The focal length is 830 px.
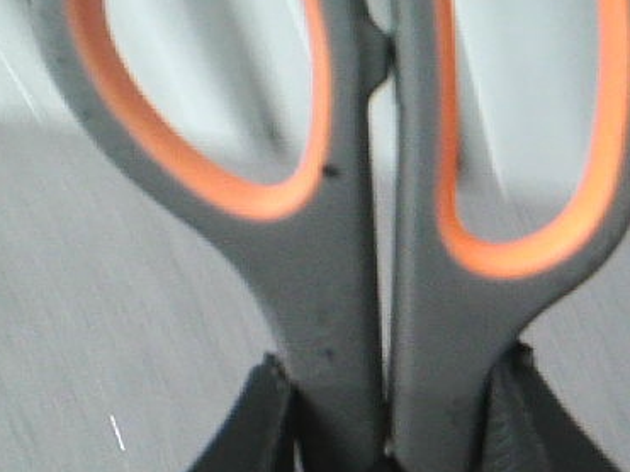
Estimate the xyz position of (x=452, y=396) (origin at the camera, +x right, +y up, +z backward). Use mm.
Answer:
(18, -21, -106)

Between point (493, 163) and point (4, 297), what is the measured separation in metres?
0.35

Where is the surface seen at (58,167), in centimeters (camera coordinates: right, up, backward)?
(-21.5, 5.9, -72.6)

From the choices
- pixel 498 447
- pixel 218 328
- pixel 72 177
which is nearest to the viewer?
pixel 498 447

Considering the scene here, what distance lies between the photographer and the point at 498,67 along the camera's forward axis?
46.9 centimetres

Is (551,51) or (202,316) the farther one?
(202,316)

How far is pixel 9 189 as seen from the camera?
722 mm

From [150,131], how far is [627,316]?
1.243 ft

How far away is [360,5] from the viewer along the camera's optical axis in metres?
0.10

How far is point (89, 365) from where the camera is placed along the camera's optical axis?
0.53 metres

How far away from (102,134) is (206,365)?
0.40 metres

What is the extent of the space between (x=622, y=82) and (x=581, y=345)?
1.150 feet

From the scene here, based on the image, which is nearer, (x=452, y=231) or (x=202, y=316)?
(x=452, y=231)

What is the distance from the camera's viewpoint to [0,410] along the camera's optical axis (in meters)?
0.52

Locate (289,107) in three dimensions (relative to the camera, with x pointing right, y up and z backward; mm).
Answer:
(-19, 98, -635)

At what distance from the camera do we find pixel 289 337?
4.24 inches

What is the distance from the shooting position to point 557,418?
0.301 ft

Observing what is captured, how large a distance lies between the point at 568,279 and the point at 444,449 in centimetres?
2.7

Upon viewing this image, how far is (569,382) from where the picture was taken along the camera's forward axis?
41.2 centimetres

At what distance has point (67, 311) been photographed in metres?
0.57

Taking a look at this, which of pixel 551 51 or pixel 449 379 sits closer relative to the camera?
pixel 449 379

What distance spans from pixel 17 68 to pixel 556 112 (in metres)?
0.48

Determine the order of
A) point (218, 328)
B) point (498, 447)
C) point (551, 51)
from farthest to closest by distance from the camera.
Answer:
1. point (218, 328)
2. point (551, 51)
3. point (498, 447)
